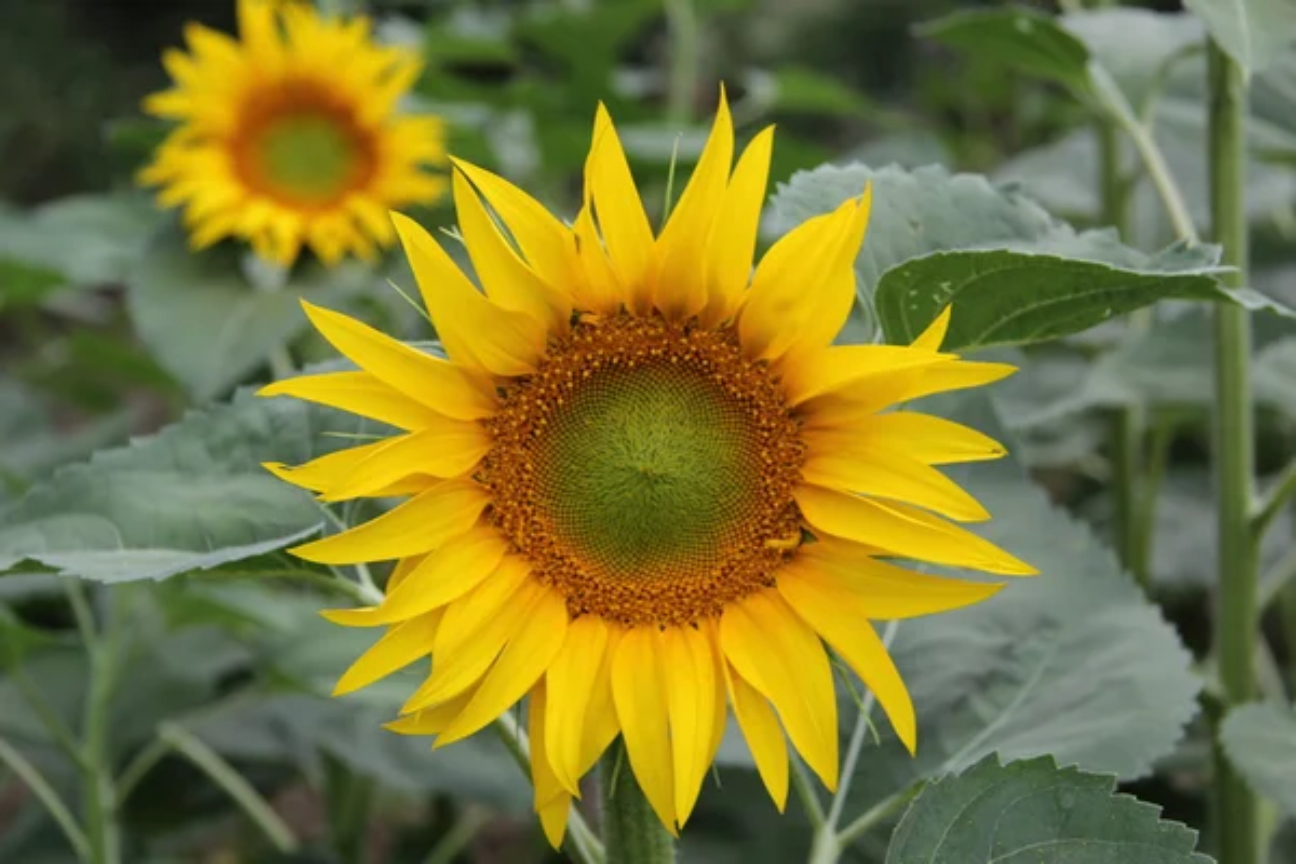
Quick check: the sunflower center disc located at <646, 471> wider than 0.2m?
Nope.

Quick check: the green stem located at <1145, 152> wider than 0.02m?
Nope.

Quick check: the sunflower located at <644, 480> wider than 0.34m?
Nope.

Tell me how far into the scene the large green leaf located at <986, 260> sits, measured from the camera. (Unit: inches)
About 24in.

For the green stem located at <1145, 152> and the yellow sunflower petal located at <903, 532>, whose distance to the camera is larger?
The green stem.

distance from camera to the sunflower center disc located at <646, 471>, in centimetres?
About 61cm.

